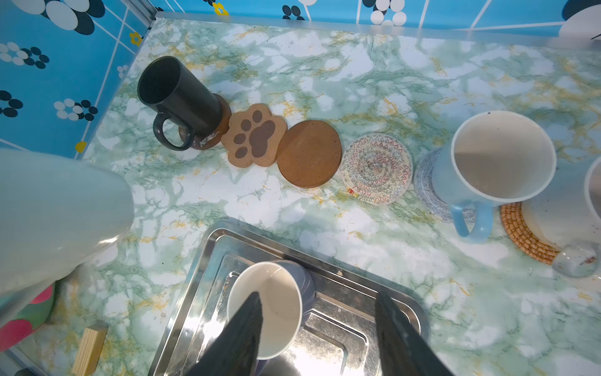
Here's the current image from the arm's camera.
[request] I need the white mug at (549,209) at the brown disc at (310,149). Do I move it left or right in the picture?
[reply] left
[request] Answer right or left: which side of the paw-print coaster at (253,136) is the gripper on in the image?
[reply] right
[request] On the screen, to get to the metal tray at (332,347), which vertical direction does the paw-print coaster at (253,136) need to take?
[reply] down
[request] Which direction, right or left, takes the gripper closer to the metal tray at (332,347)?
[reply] right
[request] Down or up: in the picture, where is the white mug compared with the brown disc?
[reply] down
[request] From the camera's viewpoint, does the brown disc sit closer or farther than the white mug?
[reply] farther
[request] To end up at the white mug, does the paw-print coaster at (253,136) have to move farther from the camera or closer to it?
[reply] closer
